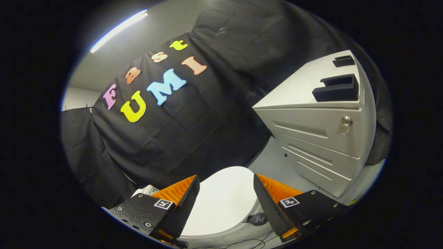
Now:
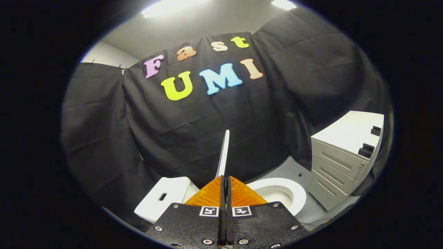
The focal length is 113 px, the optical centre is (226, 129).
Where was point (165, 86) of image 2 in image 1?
[124, 111]
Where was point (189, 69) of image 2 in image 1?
[139, 88]
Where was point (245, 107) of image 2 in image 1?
[196, 104]
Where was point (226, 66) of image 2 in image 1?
[168, 72]
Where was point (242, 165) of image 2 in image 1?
[219, 162]
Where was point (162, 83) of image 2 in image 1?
[121, 109]
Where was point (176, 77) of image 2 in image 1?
[130, 100]
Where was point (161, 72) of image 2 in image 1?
[118, 99]
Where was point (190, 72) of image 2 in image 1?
[140, 91]
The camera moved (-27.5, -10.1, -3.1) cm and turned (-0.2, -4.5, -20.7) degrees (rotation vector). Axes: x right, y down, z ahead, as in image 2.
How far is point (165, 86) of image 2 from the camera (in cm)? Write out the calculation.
Same point in image 1: (124, 111)
Lens distortion: too large to triangulate
Estimated depth ≈ 96.8 cm
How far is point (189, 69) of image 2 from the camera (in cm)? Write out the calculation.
Same point in image 1: (139, 88)
Lens distortion: too large to triangulate
Estimated depth ≈ 100.2 cm
